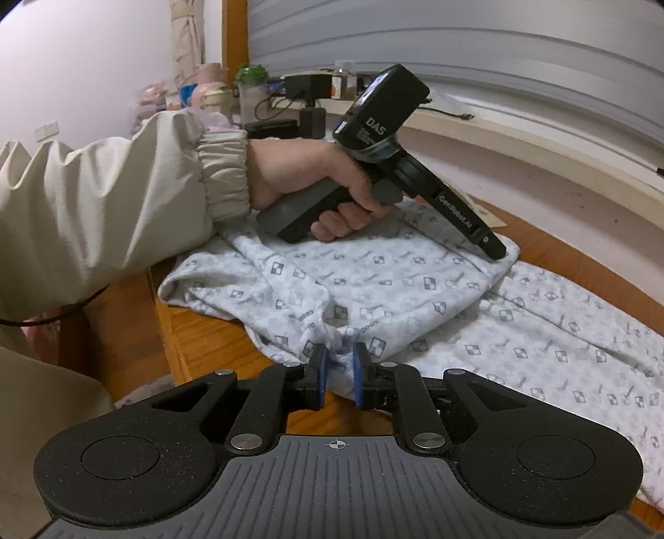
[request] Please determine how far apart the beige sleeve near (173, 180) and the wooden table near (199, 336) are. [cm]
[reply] 11.9 cm.
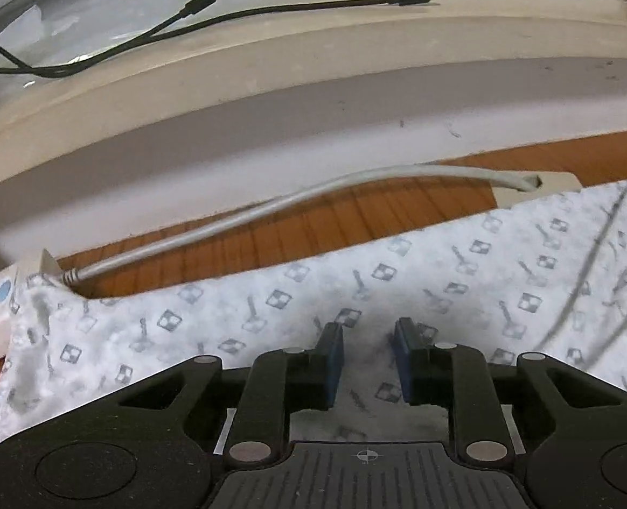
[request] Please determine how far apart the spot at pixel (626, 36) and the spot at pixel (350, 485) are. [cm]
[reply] 28.3 cm.
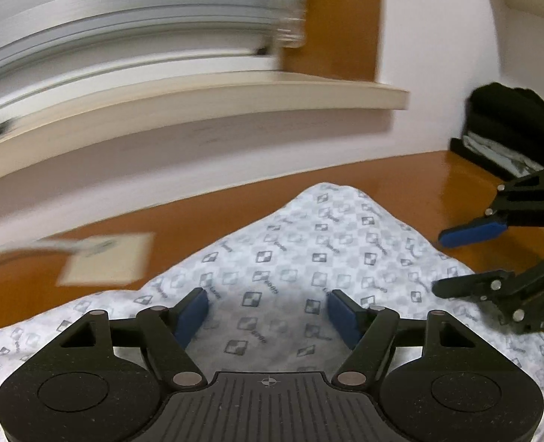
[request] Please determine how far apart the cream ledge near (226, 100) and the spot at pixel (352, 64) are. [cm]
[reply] 15.6 cm.
